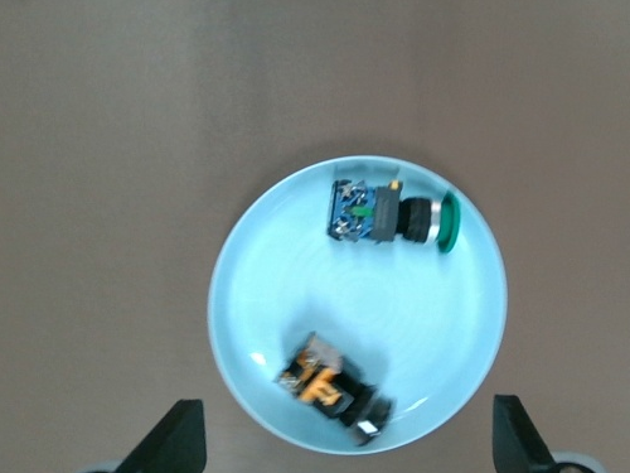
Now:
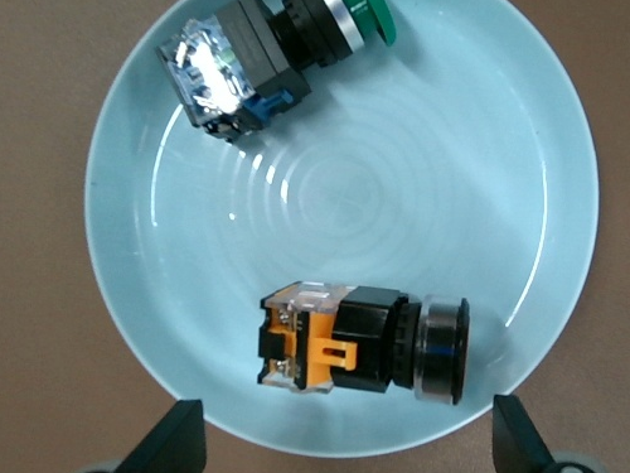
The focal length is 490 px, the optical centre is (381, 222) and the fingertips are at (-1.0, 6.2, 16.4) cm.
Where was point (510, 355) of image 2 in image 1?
[392, 432]
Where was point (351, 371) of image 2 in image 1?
[327, 405]
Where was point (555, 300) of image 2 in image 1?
[430, 417]
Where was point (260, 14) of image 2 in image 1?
[397, 200]
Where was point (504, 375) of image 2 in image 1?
[381, 441]
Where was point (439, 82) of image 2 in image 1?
[446, 280]
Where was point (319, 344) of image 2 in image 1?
[319, 383]
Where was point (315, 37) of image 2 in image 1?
[416, 227]
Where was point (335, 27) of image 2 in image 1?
[427, 229]
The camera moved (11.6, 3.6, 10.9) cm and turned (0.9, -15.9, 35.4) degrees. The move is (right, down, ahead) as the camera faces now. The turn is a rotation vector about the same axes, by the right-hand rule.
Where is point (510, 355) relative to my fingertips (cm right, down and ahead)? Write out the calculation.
Match in image 1: (392, 432)
Lens distortion: small
Corrected for the turn = (392, 432) rotated by (-0.9, 15.9, -35.4) degrees = (661, 366)
Shift in x = 661 - 510 = 151 px
Pixels from centre = 661 - 381 = 280 px
Depth = (focal length · move right - pixels from centre · move ahead) / shift = (490 · 11.6 - 280 · 10.9) / 151 = (5684 - 3052) / 151 = 2632 / 151 = 17.4 cm
Right of the camera = (x - centre x) · depth / focal length = (510 - 381) · 17.4 / 490 = 4.6 cm
Down from the camera = (y - centre y) · depth / focal length = (355 - 222) · 17.4 / 490 = 4.7 cm
From the fingertips = (right, down, depth) - fingertips = (4.6, 4.7, 17.4) - (-1.0, 6.2, 16.4) = (5.6, -1.5, 1.0) cm
Between the fingers? no
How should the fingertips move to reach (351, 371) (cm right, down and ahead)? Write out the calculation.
Match in image 1: (327, 405)
Lens distortion: small
Corrected for the turn = (327, 405) rotated by (-0.9, 15.9, -35.4) degrees = (580, 376)
Shift in x = 580 - 351 = 229 px
Pixels from centre = 580 - 381 = 199 px
Depth = (focal length · move right - pixels from centre · move ahead) / shift = (490 · 11.6 - 199 · 10.9) / 229 = (5684 - 2169.1) / 229 = 3514.9 / 229 = 15.3 cm
Right of the camera = (x - centre x) · depth / focal length = (351 - 381) · 15.3 / 490 = -0.9 cm
Down from the camera = (y - centre y) · depth / focal length = (371 - 222) · 15.3 / 490 = 4.7 cm
From the fingertips = (right, down, depth) - fingertips = (-0.9, 4.7, 15.3) - (-1.0, 6.2, 16.4) = (0.1, -1.5, -1.1) cm
Between the fingers? maybe
